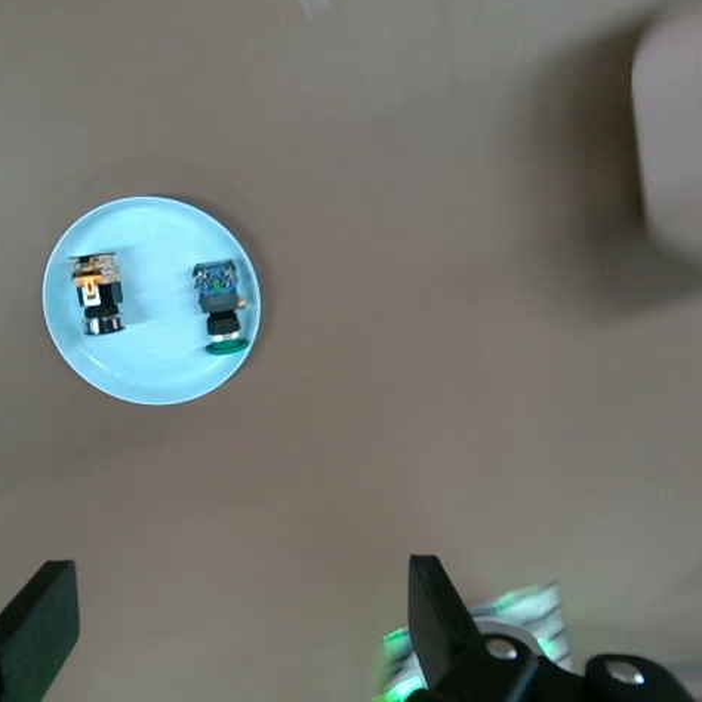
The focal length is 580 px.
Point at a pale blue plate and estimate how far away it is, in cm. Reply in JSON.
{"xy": [156, 362], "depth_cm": 52.7}
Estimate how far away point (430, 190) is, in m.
0.494
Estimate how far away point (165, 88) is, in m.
0.453
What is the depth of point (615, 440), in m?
0.592
